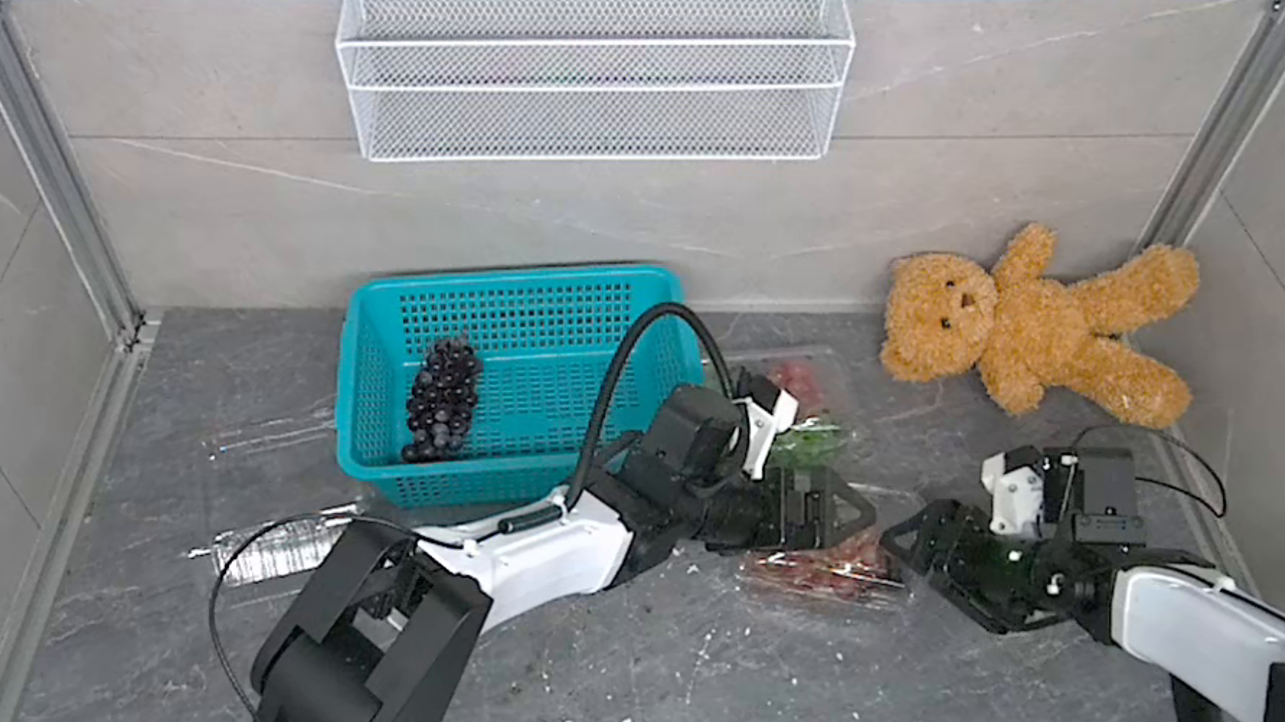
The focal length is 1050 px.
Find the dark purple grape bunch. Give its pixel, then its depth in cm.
(440, 401), 110.7 cm
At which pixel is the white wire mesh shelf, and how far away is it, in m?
(434, 78), 0.900 m
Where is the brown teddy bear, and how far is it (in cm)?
(1016, 320), 112.7 cm
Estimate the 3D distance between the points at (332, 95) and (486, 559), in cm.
48.5
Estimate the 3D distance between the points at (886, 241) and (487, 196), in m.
0.455
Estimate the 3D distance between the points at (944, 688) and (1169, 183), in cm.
61.1
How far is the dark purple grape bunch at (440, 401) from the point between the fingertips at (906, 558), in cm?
49.1
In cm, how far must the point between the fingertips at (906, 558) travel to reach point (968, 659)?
11.3
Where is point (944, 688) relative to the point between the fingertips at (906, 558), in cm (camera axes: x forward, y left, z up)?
-0.4, -3.2, -11.6
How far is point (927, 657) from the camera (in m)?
0.962
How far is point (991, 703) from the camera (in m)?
0.934
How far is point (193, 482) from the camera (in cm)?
106.5
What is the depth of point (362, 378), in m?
1.063
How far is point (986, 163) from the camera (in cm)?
110.6
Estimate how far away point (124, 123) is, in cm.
107.1
